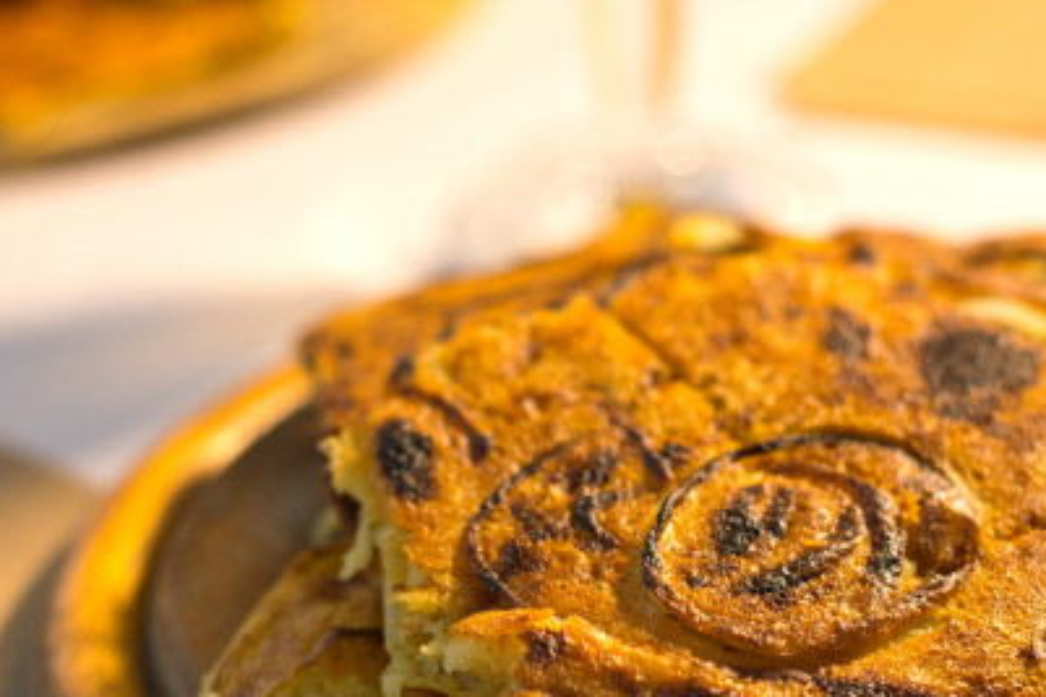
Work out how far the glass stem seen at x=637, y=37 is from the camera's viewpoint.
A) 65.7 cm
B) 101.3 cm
A)
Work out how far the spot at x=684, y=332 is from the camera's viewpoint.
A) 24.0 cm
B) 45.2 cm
B)
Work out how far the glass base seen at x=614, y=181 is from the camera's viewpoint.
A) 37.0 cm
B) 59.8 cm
B)
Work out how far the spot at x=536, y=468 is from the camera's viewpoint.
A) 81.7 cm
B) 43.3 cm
B)
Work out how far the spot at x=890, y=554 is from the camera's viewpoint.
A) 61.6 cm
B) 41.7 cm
B)
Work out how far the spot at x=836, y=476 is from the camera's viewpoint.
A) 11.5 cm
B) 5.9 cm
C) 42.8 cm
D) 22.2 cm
C)
